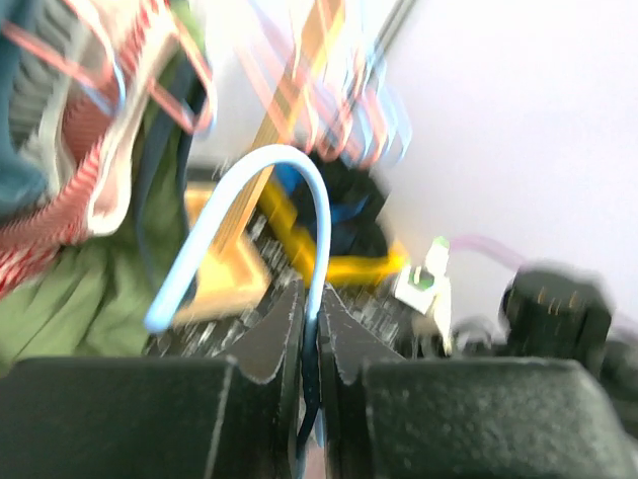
The point at (300, 82) and the point at (398, 97): how much farther off is the second one? Reply in plain English.
Answer: 15.9 inches farther.
What is the distance between the camera and the point at (621, 166)? Reply in plain English.
Answer: About 23.5 inches.
Let me know the depth of the point at (513, 83). Reply in plain English.
Answer: It's about 27.5 inches away.
Out of the point at (437, 61) and the point at (138, 169), which one is the farther away? Reply in plain English.
Answer: The point at (437, 61), by depth.
